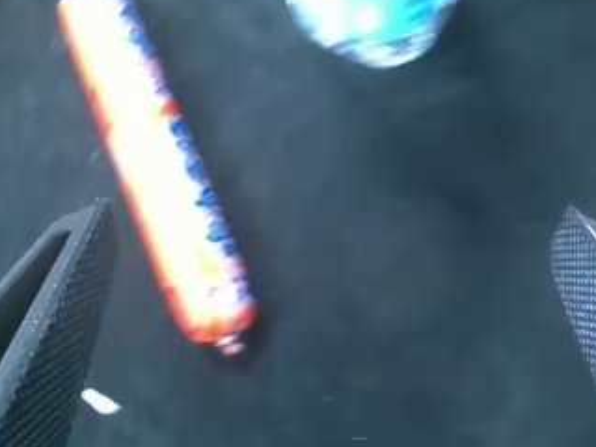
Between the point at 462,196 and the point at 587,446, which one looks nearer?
the point at 587,446

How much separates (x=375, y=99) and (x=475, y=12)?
0.053m

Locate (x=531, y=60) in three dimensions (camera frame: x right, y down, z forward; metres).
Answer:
(0.089, -0.062, 0.235)

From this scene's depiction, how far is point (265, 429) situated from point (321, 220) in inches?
3.20

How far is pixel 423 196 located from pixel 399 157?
0.018 m

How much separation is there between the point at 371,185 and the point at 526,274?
0.065 metres

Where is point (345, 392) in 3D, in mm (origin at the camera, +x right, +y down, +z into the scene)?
(17, 61, 217)

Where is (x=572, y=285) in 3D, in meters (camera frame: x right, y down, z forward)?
(0.055, 0.013, 0.122)

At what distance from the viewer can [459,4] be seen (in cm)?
24.7

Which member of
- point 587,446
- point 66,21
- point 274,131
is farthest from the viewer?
point 66,21

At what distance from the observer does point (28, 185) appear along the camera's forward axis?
266 mm

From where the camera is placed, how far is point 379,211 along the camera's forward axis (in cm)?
23.1

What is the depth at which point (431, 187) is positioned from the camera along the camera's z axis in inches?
9.04

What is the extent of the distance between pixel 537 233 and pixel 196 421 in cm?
14.4

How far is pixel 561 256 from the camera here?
0.418 feet

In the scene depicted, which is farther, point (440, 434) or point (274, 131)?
point (274, 131)

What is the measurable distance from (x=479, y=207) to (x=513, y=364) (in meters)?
0.057

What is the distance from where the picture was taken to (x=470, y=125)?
0.233 meters

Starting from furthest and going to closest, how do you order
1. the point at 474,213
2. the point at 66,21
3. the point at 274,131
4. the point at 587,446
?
the point at 66,21 > the point at 274,131 > the point at 474,213 > the point at 587,446

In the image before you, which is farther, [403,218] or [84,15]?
[84,15]

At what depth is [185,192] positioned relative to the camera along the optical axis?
0.748 ft

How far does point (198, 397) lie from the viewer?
22.8 centimetres

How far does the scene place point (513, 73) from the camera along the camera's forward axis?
23.5 cm
